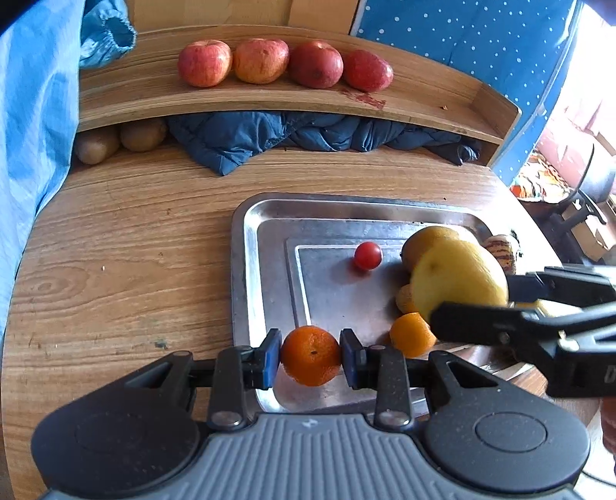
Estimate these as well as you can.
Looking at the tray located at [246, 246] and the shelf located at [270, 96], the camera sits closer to the tray.
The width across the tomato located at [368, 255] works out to 0.024 m.
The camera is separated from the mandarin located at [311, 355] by 0.136 m.
